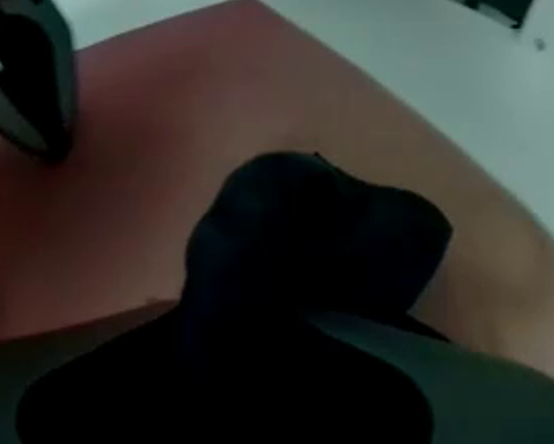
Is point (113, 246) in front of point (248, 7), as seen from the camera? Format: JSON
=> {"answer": true}
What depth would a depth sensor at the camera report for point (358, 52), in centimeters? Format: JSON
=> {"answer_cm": 21.9}
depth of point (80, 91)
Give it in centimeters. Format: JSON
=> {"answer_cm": 22.1}
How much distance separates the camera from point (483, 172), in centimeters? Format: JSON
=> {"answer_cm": 14.9}
